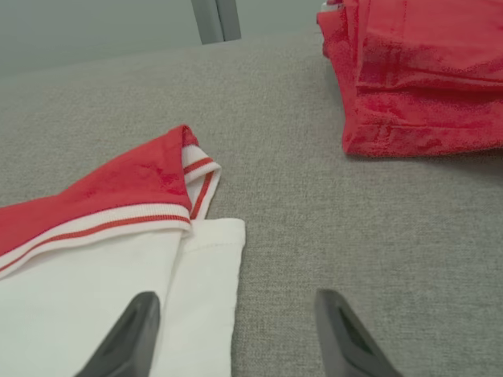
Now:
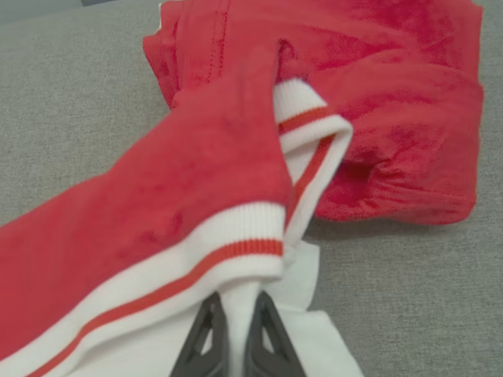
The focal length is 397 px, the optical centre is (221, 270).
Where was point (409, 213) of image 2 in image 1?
out of view
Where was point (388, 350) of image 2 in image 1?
out of view
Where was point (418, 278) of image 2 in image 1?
out of view
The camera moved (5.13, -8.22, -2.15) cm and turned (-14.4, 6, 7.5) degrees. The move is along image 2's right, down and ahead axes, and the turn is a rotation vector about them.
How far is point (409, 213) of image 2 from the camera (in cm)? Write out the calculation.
Match in image 1: out of view, so can't triangulate
Depth by eye ≈ 16.9 cm
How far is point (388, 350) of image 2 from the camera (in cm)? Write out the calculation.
Match in image 1: out of view, so can't triangulate
Depth by eye ≈ 17.0 cm
